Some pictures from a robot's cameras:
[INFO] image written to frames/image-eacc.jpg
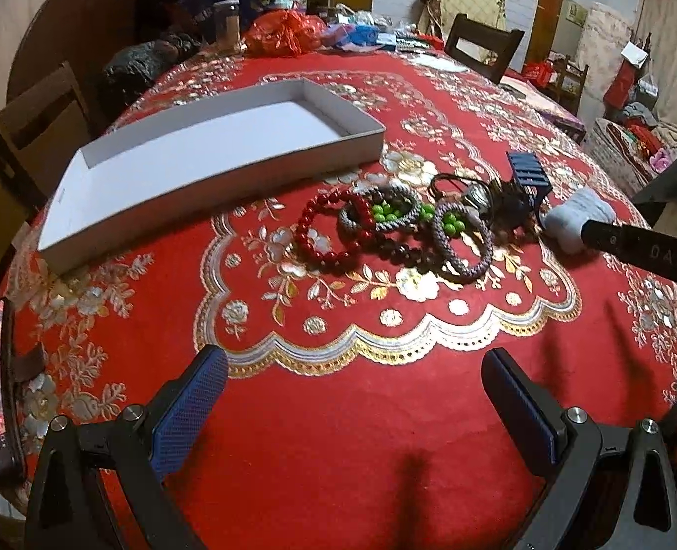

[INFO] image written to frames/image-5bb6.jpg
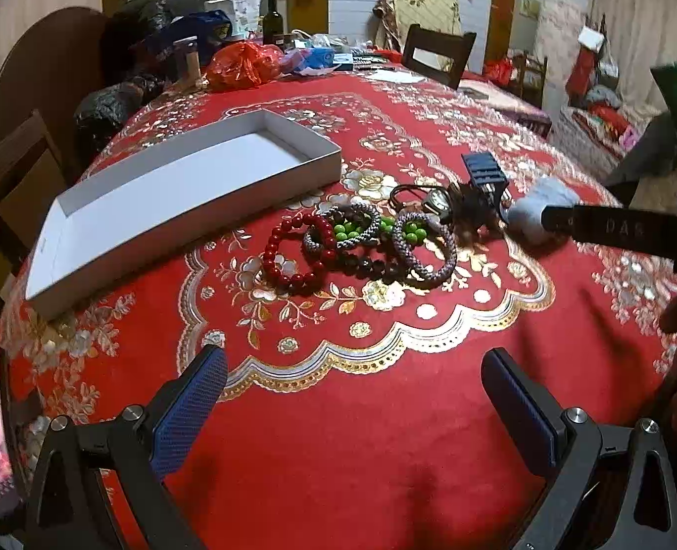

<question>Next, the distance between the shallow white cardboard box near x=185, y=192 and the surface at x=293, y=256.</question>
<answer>6.8 in.</answer>
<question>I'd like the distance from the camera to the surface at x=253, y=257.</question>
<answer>9.1 in.</answer>
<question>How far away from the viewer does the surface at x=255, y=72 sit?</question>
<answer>25.5 in.</answer>
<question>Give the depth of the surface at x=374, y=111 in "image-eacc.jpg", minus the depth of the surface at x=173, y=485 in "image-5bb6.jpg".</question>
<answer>10.1 in.</answer>
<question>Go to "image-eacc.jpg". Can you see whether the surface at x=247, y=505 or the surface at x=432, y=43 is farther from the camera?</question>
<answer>The surface at x=432, y=43.</answer>
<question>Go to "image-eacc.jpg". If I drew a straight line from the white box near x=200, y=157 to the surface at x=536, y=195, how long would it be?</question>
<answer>12.8 in.</answer>
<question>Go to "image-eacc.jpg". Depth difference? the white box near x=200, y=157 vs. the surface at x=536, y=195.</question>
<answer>3.2 in.</answer>
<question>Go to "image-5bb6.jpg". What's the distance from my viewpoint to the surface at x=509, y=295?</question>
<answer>7.9 in.</answer>
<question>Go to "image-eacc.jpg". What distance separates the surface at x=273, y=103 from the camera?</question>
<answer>14.5 in.</answer>
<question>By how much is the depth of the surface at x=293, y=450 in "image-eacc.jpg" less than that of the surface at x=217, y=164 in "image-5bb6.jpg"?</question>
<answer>8.3 in.</answer>
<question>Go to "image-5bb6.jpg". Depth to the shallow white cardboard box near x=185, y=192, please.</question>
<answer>11.9 in.</answer>
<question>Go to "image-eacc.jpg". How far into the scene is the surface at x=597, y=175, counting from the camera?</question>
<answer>13.0 in.</answer>
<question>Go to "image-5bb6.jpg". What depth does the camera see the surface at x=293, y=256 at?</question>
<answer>9.1 in.</answer>
